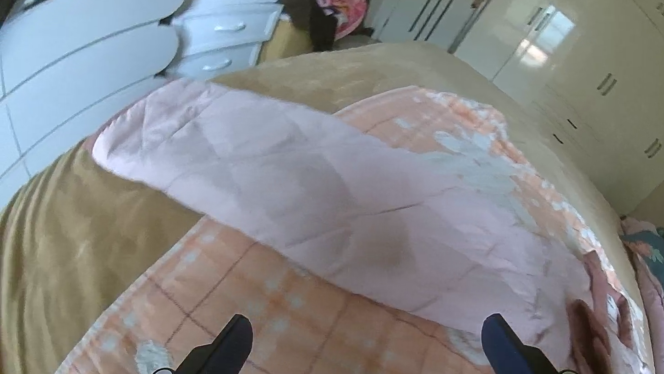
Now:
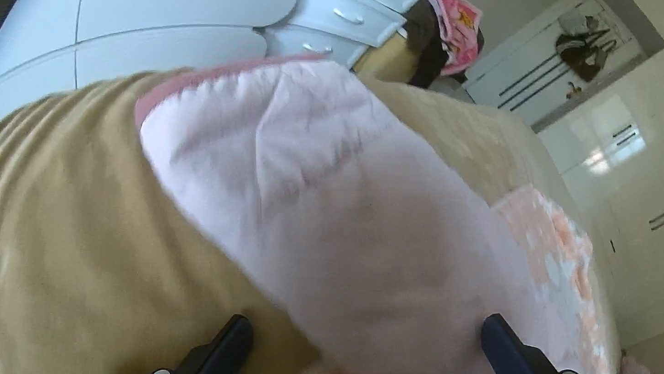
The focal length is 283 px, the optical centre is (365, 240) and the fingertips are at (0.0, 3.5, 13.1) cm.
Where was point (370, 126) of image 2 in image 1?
[201, 102]
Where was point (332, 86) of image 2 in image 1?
[177, 92]
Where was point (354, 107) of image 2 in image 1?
[197, 95]
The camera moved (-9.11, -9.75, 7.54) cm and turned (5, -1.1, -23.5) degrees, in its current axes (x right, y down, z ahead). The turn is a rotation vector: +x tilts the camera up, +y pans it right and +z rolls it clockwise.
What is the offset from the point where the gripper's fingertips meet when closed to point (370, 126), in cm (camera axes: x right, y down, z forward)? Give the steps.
Match in image 1: (201, 102)
Lens distortion: too large to triangulate
Estimated depth ≈ 15.3 cm
Right of the camera ≈ 0.3 cm
Down from the camera ≈ -6.5 cm
From the fingertips = (right, down, depth) - fingertips = (0.3, -6.5, 15.3) - (0.0, 3.5, 13.1) = (0.3, -10.0, 2.2) cm
Between the fingers? no
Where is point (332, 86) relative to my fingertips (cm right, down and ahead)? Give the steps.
Match in image 1: (177, 92)
Lens distortion: too large to triangulate
Estimated depth ≈ 14.1 cm
Right of the camera ≈ -1.8 cm
Down from the camera ≈ -8.6 cm
From the fingertips = (right, down, depth) - fingertips = (-1.8, -8.6, 14.1) - (0.0, 3.5, 13.1) = (-1.8, -12.1, 1.0) cm
Between the fingers? no
